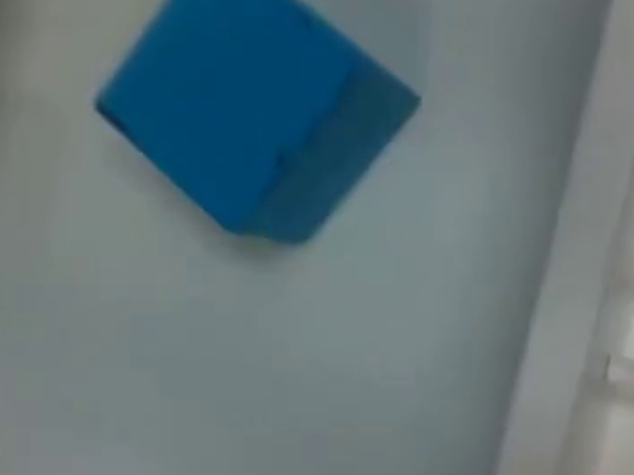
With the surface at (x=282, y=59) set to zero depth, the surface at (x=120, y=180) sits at four inches.
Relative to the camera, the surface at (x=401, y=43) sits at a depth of twelve inches.
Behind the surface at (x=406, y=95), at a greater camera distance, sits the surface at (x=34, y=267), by two inches.
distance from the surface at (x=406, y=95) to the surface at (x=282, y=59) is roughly two inches
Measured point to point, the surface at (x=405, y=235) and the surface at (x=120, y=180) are four inches apart.
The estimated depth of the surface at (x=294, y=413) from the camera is twelve inches.
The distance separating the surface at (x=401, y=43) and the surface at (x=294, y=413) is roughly four inches.
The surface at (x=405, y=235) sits twelve inches from the camera.
